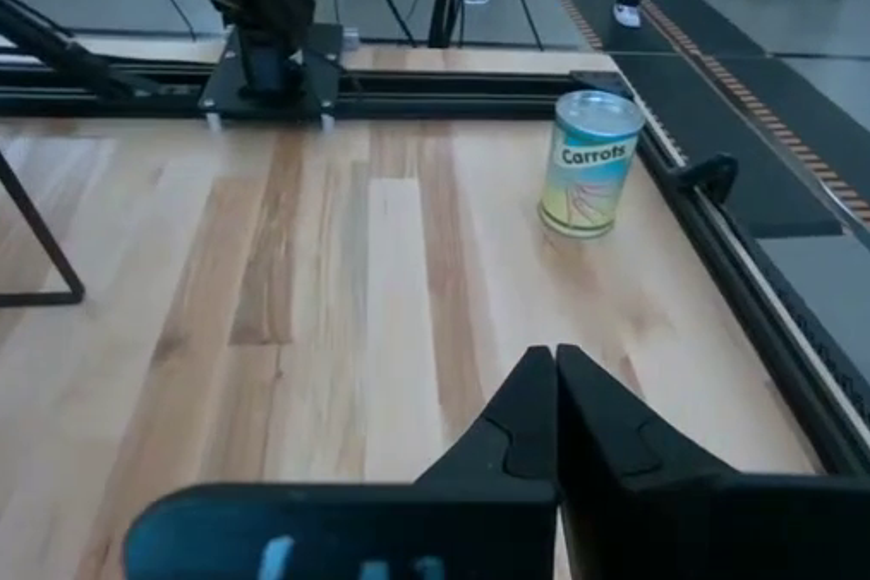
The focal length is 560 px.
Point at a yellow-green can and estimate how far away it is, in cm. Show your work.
Position in the image: (598, 119)
Edge pixels: (578, 235), (603, 91)
Span in the image = sqrt((603 - 578)^2 + (235 - 91)^2) = 146 px
Real span ≈ 11.5 cm
Distance from the camera = focal length * real span / span in the image = 560 * 11.5 / 146 = 44.1 cm
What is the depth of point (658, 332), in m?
0.403
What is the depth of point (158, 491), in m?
0.288
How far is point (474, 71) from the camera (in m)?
0.659
